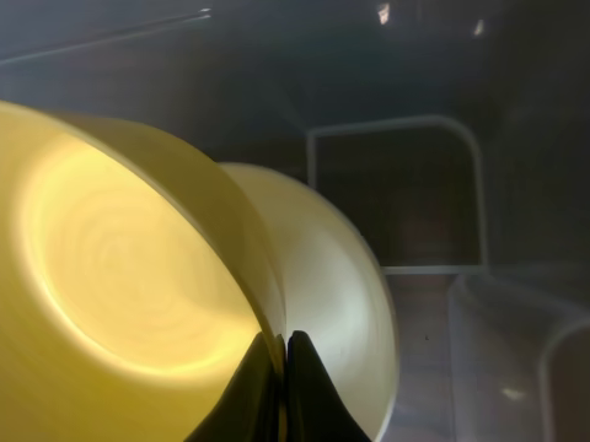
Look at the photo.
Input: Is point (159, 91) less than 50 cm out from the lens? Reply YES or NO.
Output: YES
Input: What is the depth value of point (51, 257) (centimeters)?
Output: 13.0 cm
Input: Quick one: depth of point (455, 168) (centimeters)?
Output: 18.2 cm
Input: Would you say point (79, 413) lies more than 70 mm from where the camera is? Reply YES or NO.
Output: YES
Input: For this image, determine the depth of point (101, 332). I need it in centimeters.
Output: 13.7 cm
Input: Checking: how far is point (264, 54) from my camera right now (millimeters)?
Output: 210 mm
